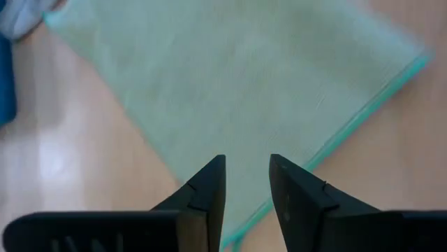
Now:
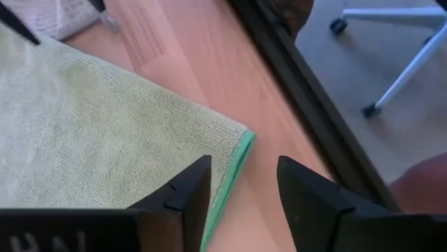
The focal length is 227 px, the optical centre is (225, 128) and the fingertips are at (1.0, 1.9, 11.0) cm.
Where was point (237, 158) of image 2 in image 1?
[387, 93]
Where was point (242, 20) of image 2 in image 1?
out of view
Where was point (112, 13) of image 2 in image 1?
out of view
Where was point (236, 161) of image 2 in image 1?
[386, 95]
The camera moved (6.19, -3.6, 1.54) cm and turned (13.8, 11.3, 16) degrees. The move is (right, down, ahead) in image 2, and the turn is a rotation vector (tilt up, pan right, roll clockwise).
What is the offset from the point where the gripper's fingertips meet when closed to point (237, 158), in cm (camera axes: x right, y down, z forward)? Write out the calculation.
Match in image 1: (387, 93)
Lens distortion: small
With the camera's turn undone = (387, 93) rotated by (-13.8, -11.3, -16) degrees = (318, 116)
Parallax in x = 318 − 237 = 81 px
Pixels from centre = 318 − 225 = 93 px
Depth = (focal length × move right − pixels from centre × move ahead) / parallax = (227 × 6.19 − 93 × 1.54) / 81 = (1405.13 − 143.22) / 81 = 1261.91 / 81 = 15.6 cm
Right of the camera = (x − centre x) × depth / focal length = (237 − 225) × 15.6 / 227 = 0.8 cm
Down from the camera = (y − centre y) × depth / focal length = (158 − 128) × 15.6 / 227 = 2.1 cm
From the fingertips = (right, down, depth) − fingertips = (0.8, 2.1, 15.6) − (1.0, 1.9, 11.0) = (-0.2, 0.2, 4.6) cm
Between the fingers? no
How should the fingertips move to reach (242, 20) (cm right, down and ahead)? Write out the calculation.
Match in image 1: out of view, so can't triangulate
Estimated depth ≈ 18.2 cm
Right of the camera = (x − centre x) × depth / focal length = (242 − 225) × 18.2 / 227 = 1.4 cm
Down from the camera = (y − centre y) × depth / focal length = (20 − 128) × 18.2 / 227 = -8.7 cm
From the fingertips = (right, down, depth) − fingertips = (1.4, -8.7, 18.2) − (1.0, 1.9, 11.0) = (0.4, -10.6, 7.2) cm
Between the fingers? no
